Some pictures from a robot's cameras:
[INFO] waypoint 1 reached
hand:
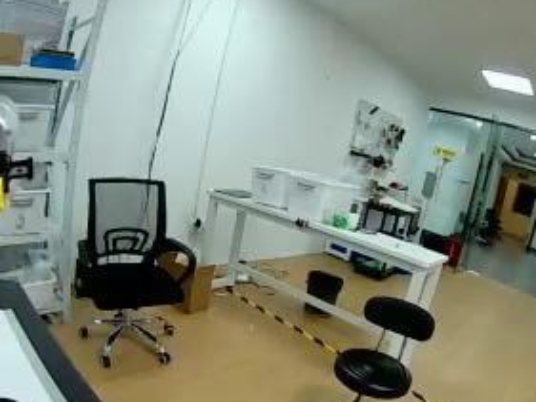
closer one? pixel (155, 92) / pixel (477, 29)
pixel (155, 92)

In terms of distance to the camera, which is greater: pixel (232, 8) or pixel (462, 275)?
pixel (462, 275)

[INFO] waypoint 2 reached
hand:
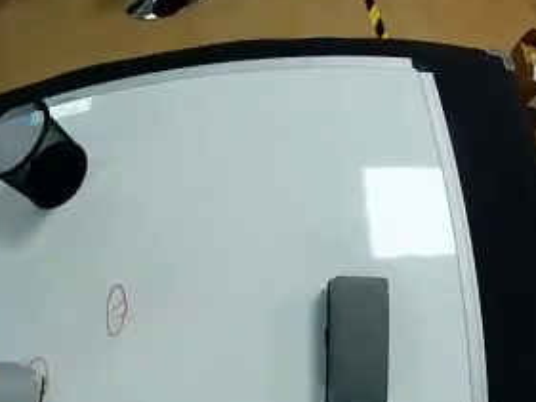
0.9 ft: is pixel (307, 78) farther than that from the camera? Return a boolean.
true

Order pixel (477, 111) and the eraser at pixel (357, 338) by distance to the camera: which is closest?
the eraser at pixel (357, 338)

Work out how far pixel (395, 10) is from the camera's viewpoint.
5.1 ft

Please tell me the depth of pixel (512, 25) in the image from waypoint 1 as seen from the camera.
9.5 ft

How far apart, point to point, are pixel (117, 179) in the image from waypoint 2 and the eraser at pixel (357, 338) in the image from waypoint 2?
0.9 ft

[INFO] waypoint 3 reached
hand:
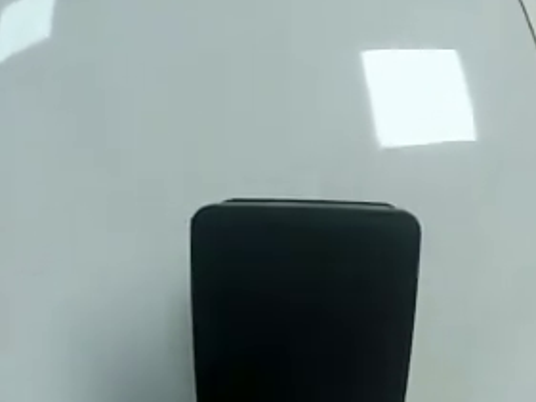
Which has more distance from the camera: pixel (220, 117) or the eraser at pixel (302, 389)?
pixel (220, 117)

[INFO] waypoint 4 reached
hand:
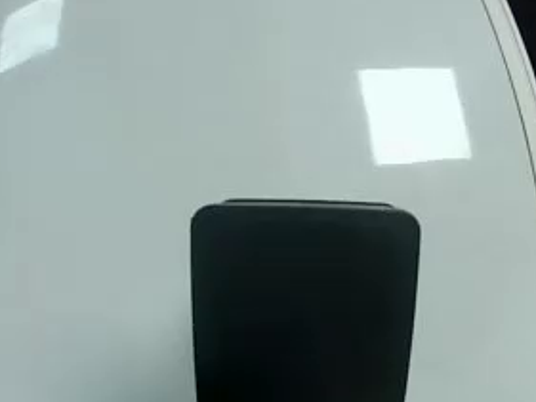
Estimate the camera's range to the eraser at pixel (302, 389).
0.3 ft

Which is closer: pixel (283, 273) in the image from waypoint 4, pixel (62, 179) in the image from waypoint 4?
pixel (283, 273) in the image from waypoint 4

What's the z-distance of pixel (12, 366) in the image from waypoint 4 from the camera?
0.6 ft

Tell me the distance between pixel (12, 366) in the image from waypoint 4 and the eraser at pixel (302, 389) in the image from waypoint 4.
0.6 ft

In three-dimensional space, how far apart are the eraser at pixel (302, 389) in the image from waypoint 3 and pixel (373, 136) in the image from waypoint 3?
0.3 ft

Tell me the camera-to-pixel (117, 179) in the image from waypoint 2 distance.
1.3 ft

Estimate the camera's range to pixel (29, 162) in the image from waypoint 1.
1.1 ft

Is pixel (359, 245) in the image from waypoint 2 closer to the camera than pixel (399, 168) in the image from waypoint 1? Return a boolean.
true

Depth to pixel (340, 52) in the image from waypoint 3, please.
0.5 ft

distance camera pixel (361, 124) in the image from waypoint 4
0.6 ft

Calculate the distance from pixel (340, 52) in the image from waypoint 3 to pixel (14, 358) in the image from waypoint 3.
0.6 ft

